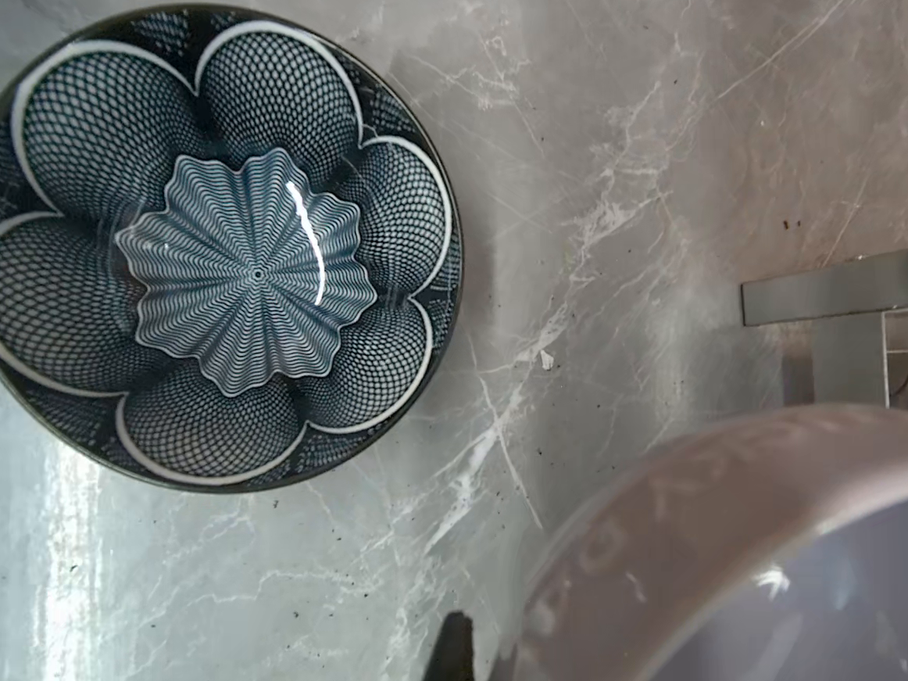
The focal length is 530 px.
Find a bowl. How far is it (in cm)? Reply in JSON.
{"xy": [207, 224], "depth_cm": 16.8}
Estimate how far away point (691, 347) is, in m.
0.252
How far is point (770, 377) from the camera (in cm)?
26.8
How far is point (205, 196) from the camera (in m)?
0.166
